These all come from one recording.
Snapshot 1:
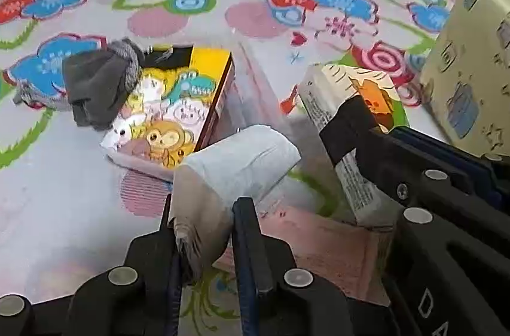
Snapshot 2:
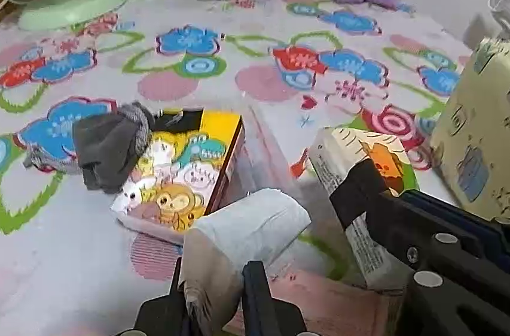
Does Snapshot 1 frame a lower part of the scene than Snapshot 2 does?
yes
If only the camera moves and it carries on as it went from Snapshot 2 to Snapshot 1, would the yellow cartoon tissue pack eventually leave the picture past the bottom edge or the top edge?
the top edge
